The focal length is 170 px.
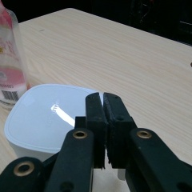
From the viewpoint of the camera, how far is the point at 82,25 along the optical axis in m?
0.57

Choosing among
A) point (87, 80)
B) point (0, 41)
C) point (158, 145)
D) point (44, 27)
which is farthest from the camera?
point (44, 27)

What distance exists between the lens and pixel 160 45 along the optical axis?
1.603ft

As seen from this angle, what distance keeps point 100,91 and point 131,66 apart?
115mm

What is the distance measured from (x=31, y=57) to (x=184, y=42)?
5.804ft

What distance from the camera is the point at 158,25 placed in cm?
189.6

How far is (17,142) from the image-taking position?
13.2 centimetres

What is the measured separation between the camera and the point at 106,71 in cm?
39.0

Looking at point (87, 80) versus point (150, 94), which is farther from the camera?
point (87, 80)

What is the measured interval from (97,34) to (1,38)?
36.2 centimetres

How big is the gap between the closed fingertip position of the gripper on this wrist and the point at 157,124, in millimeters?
205

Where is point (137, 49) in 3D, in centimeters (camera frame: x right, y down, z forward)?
(11.1, -12.4, 46.9)

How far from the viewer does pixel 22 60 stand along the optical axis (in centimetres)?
23.8

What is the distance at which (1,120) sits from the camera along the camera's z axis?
281 millimetres

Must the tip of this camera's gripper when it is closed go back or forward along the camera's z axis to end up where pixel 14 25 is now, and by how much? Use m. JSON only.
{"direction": "forward", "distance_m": 0.083}

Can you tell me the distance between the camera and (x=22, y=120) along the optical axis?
0.15 m

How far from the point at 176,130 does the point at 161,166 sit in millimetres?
254

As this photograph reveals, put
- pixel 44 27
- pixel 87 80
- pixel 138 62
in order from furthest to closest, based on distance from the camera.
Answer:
1. pixel 44 27
2. pixel 138 62
3. pixel 87 80

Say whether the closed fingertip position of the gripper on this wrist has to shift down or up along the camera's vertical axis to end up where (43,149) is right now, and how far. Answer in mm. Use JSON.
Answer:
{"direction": "down", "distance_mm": 29}

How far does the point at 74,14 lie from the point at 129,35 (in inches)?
10.15

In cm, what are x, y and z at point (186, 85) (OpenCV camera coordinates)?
(18.3, -2.0, 36.4)

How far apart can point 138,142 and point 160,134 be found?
0.748ft

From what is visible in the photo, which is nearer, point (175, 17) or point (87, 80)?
point (87, 80)

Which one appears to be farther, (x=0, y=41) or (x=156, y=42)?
(x=156, y=42)

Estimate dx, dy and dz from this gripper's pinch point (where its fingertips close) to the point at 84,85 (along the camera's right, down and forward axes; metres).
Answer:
(-0.026, -0.028, 0.242)

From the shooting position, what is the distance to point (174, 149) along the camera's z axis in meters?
0.26

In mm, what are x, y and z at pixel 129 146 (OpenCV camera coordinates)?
(14, 20, 71)
